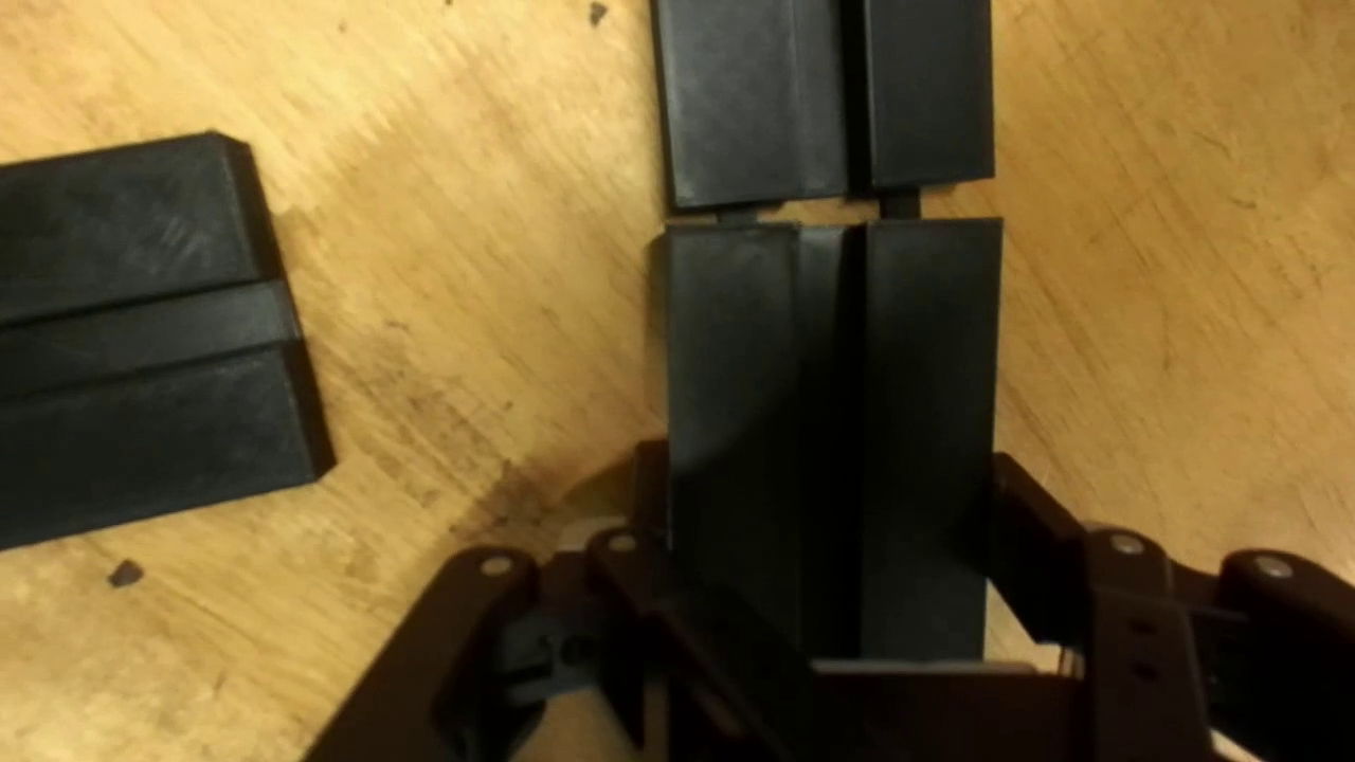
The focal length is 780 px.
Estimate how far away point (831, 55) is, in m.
0.152
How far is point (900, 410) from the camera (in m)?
0.148
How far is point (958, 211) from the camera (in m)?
0.169
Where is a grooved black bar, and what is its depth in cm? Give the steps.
Pixel: (934, 260)
Edge pixels: (864, 436), (991, 441)
Span in the image = sqrt((991 - 864)**2 + (441 - 436)**2) = 127 px
Real span ~ 2.5 cm
Distance = focal length * real span / span in the image = 780 * 2.5 / 127 = 15.4 cm
